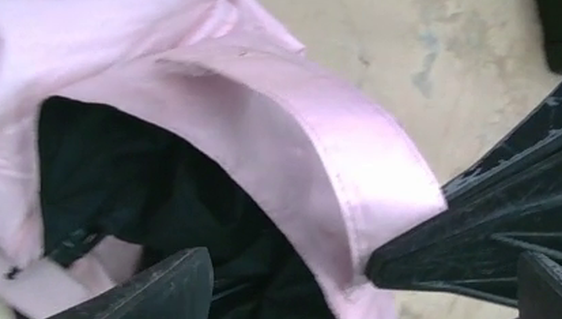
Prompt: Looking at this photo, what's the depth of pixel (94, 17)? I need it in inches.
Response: 9.9 in

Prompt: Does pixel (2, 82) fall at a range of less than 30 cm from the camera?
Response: yes

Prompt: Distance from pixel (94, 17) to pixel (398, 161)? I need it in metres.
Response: 0.150 m

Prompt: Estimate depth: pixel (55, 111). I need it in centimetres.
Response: 24.7 cm

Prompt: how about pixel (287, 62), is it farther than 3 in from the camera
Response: yes

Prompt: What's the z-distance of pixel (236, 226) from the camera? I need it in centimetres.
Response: 27.5 cm

